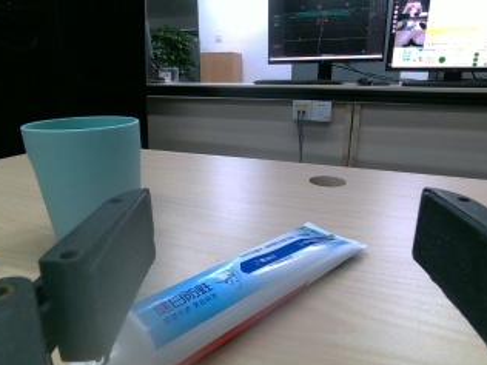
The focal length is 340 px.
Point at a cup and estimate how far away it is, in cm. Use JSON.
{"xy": [82, 148], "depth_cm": 23.6}
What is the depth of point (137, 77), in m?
1.58
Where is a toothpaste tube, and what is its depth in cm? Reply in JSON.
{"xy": [187, 319], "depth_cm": 15.3}
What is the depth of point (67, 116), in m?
1.35
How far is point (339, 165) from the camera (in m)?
1.52
